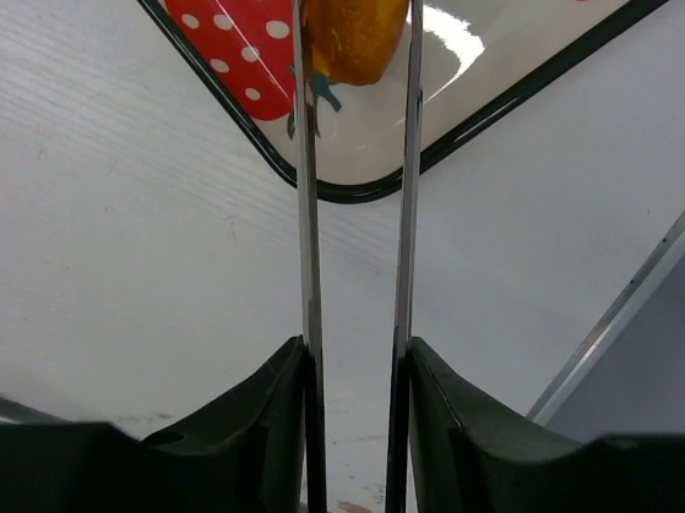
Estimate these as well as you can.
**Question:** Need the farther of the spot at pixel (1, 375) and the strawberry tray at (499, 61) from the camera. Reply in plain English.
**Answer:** Of the two, the spot at pixel (1, 375) and the strawberry tray at (499, 61), the farther is the spot at pixel (1, 375).

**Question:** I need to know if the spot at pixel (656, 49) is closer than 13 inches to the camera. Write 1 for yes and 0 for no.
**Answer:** 1

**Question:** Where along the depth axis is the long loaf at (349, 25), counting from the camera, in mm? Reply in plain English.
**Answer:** The distance between the lens and the long loaf at (349, 25) is 143 millimetres.

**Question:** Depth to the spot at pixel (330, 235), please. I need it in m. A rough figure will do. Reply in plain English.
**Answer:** Looking through the camera, the spot at pixel (330, 235) is about 0.25 metres away.

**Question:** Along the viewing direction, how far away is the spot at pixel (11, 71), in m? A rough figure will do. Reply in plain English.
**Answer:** The distance between the lens and the spot at pixel (11, 71) is 0.23 metres.

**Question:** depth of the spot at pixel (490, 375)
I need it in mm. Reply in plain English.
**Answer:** The spot at pixel (490, 375) is at a depth of 281 millimetres.

